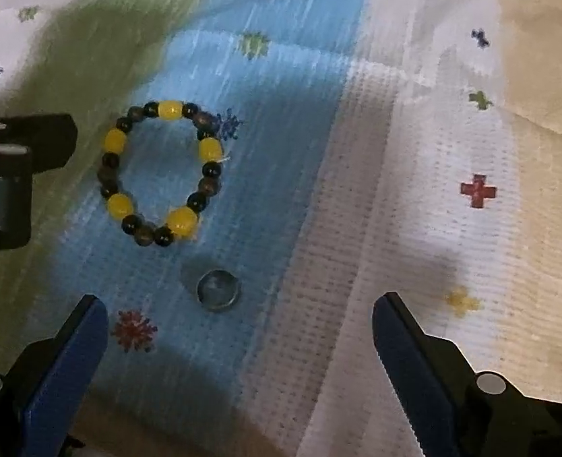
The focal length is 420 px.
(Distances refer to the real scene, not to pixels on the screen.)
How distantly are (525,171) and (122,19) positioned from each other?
0.278 meters

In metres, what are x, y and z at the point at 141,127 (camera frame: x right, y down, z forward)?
(-0.078, -0.056, 0.218)

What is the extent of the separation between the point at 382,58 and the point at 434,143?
0.208 ft

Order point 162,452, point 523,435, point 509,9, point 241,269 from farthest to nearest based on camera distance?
point 509,9 > point 241,269 > point 162,452 > point 523,435

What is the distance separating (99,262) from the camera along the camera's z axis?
0.624ft

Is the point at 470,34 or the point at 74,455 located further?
the point at 470,34

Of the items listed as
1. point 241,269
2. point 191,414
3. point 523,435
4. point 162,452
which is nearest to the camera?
point 523,435

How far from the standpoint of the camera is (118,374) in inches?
6.81

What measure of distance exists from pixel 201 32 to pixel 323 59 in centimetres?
8.1

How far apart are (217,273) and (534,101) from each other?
0.219 m

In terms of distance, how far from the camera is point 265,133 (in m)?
0.215

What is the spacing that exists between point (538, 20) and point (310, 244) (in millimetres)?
260

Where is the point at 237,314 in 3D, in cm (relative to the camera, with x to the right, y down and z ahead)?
(-1.9, 3.9, 18.4)

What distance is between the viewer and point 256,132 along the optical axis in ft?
0.706

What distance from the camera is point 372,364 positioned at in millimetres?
174

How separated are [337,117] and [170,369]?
15.2cm

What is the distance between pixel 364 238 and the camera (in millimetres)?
194

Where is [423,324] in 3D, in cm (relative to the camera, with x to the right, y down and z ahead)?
(6.5, 4.4, 17.9)

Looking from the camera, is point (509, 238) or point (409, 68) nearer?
point (509, 238)

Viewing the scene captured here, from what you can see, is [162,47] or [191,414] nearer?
[191,414]

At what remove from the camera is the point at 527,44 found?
0.239 metres

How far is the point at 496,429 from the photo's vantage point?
6.7 cm

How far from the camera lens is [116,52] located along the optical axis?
238 millimetres
